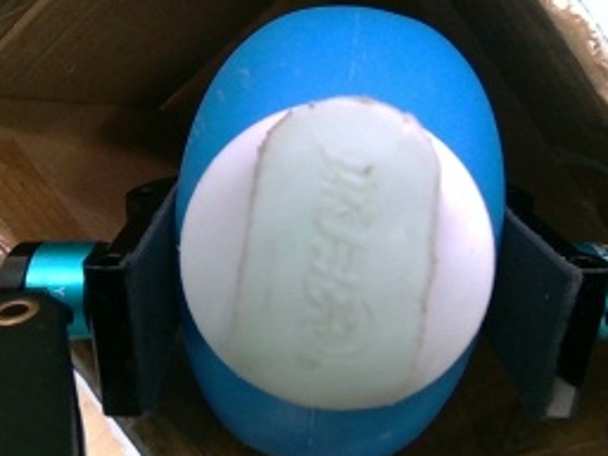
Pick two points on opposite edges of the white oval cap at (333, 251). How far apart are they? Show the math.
True span ≈ 4.2 cm
Endpoints: (231, 140), (443, 372)
Span in pixels = sqrt((443 - 231)^2 + (372 - 140)^2) = 314 px
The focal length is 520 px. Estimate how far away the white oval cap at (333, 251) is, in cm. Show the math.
Distance from the camera = focal length * true span / span in pixels = 520 * 4.2 / 314 = 7.0 cm
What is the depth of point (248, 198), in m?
0.068
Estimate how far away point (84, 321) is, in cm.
7.6
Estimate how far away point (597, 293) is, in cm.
7.2
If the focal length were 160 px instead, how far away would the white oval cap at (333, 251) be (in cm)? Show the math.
Distance from the camera = focal length * true span / span in pixels = 160 * 4.2 / 314 = 2.1 cm
